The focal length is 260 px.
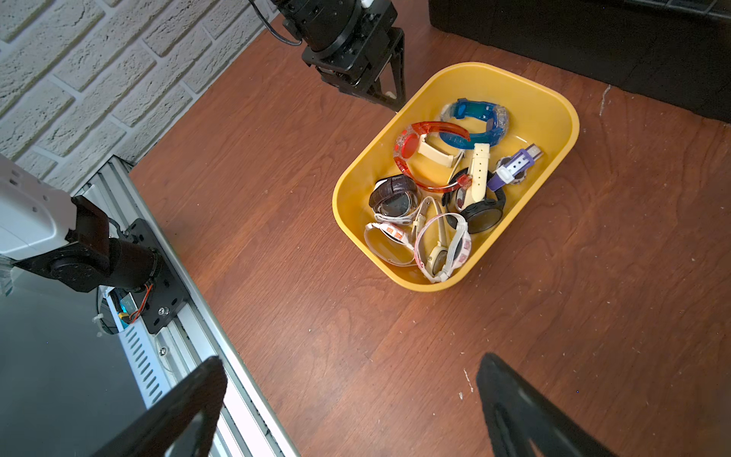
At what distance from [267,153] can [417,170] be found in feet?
0.825

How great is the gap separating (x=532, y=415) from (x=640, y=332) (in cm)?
26.8

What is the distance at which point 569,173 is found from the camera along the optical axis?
29.1 cm

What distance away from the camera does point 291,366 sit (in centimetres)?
30.4

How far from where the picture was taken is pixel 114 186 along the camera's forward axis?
1.673 ft

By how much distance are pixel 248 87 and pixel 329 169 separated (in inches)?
10.81

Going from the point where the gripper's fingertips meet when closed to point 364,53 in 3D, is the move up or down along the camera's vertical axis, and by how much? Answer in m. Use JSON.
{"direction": "up", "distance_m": 0.199}

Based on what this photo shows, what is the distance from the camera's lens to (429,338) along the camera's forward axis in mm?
275

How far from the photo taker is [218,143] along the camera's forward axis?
0.473 meters

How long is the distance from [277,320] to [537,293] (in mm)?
296

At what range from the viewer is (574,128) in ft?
0.801

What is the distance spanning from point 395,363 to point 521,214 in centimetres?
20.9

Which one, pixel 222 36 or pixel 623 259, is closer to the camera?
pixel 623 259

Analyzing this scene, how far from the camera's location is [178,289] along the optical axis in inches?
14.62

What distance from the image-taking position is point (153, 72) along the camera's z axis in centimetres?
52.6

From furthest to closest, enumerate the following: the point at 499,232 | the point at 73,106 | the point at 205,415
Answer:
1. the point at 73,106
2. the point at 499,232
3. the point at 205,415

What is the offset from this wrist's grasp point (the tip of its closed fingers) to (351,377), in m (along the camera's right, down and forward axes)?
(-0.005, 0.105, 0.187)

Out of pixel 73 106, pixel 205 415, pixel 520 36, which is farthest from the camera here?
pixel 73 106

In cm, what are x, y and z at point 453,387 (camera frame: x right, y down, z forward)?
(9.8, 15.0, 25.4)

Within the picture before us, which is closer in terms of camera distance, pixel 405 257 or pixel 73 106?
pixel 405 257

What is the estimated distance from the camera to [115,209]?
1.589 ft

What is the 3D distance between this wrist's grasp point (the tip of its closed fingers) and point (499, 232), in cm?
20.0

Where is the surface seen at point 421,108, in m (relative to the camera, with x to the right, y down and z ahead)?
(0.083, -0.137, 0.322)

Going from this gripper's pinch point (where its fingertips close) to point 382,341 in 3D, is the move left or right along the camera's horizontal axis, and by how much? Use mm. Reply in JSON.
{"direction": "right", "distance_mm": 30}

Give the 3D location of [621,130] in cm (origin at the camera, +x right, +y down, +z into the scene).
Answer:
(30.4, -10.1, 29.1)

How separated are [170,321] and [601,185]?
22.28 inches

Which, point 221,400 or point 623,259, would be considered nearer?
point 221,400
